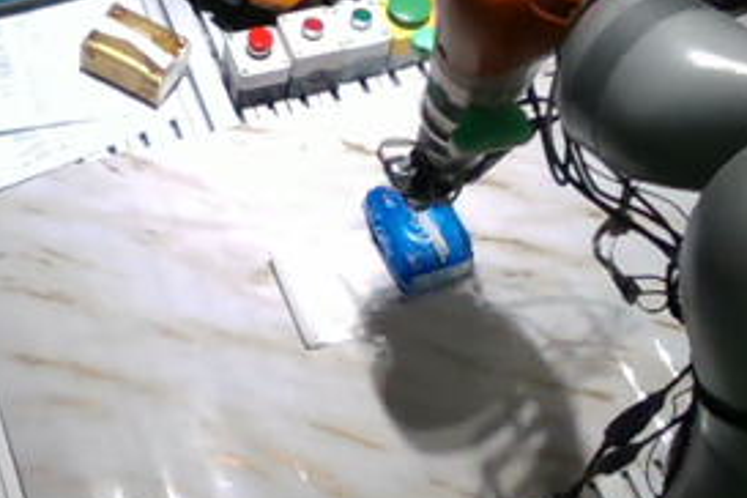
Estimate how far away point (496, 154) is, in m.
1.335
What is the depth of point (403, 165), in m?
1.309
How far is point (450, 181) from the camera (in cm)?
138.6
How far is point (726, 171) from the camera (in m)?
0.777
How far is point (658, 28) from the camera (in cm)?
88.0
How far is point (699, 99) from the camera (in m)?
0.859
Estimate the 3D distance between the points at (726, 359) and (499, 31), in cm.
37.5
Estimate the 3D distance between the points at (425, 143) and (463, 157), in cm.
4.3
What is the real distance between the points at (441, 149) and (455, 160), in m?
0.019
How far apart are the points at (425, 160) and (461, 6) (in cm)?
27.2
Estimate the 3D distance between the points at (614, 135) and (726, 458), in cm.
24.4
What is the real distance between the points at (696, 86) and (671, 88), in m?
0.016
